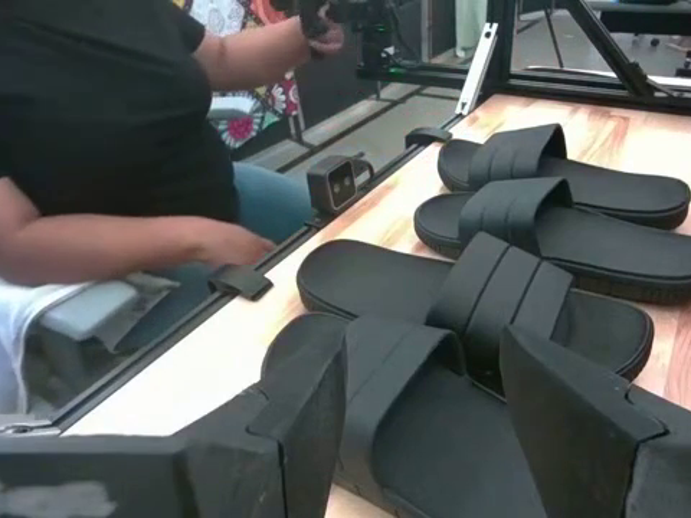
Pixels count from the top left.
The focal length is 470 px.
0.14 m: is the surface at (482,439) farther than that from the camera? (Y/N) Y
